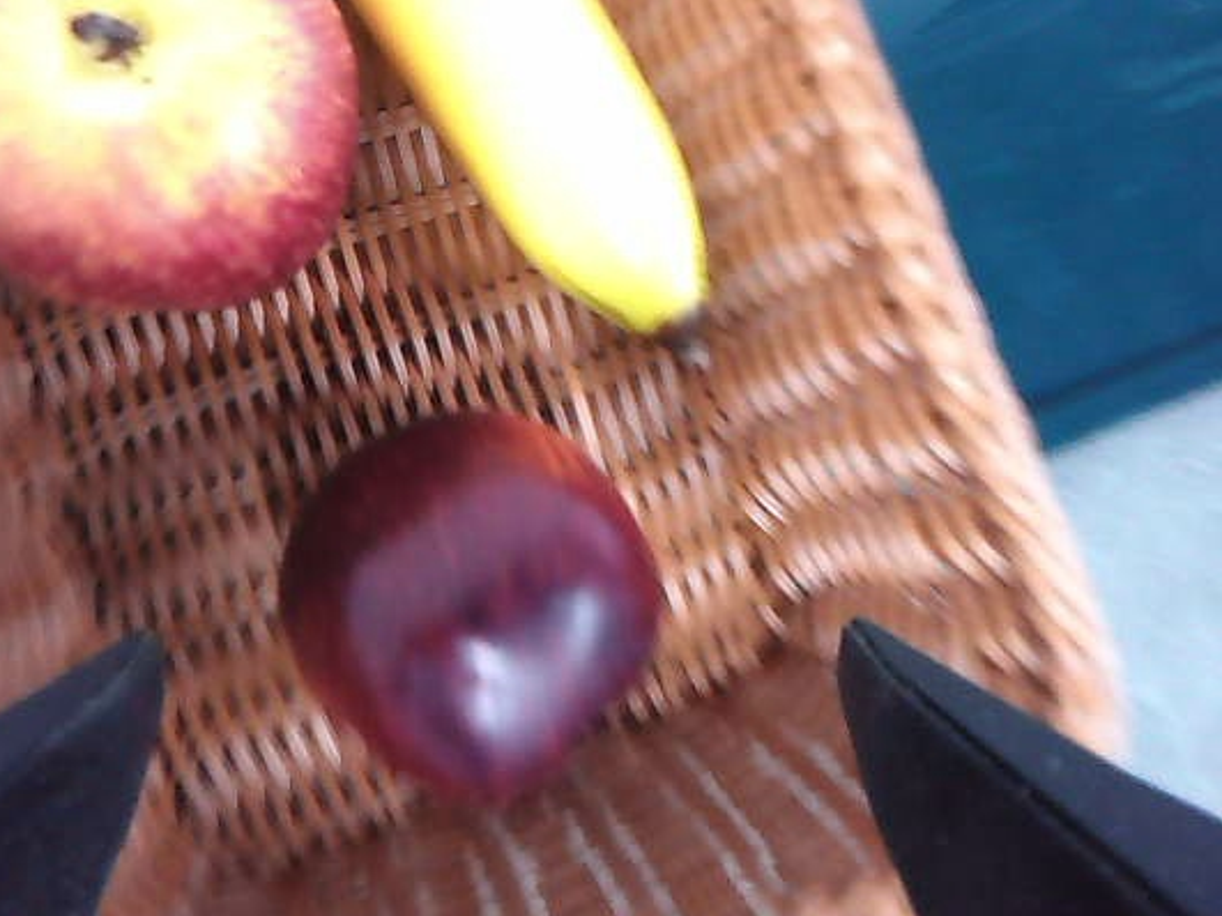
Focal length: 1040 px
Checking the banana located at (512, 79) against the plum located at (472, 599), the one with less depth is the plum.
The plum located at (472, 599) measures 2.4 inches across.
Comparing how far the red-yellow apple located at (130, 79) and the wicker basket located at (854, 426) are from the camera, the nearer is the red-yellow apple.
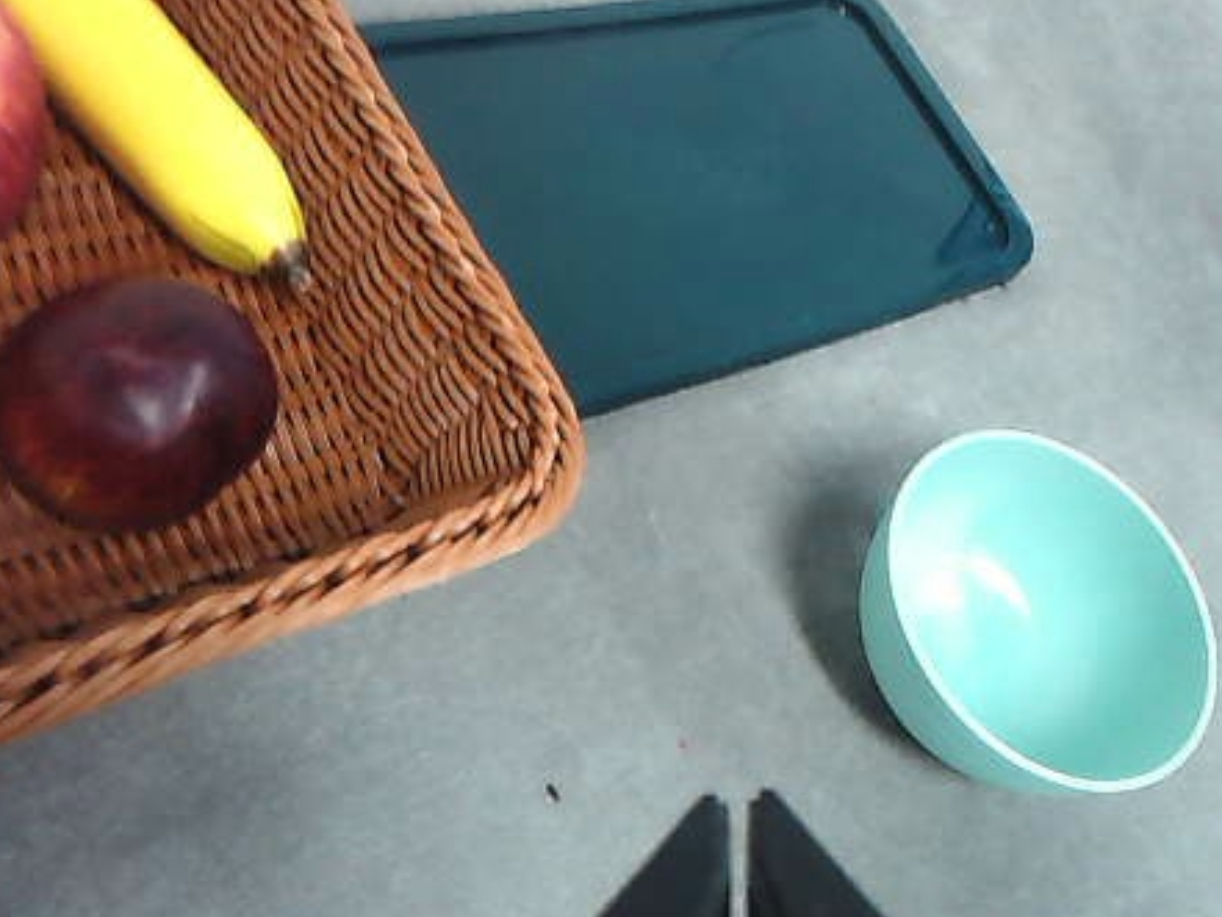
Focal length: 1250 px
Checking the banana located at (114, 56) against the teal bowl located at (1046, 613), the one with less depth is the banana.
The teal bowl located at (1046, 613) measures 4.6 inches across.
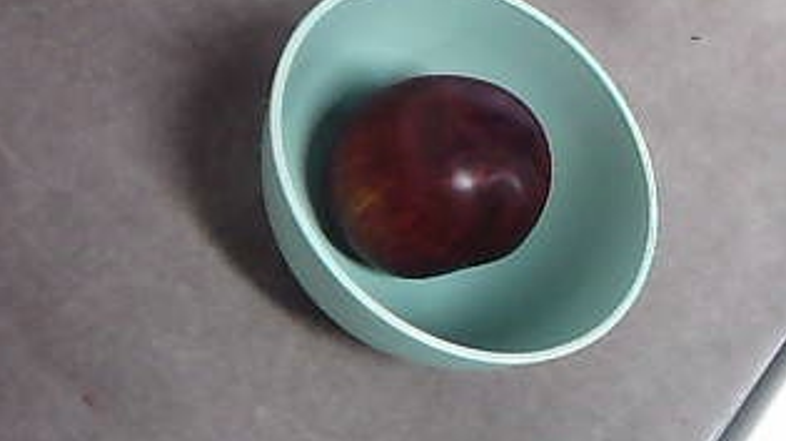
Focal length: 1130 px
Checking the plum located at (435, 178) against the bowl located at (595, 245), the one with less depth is the plum.
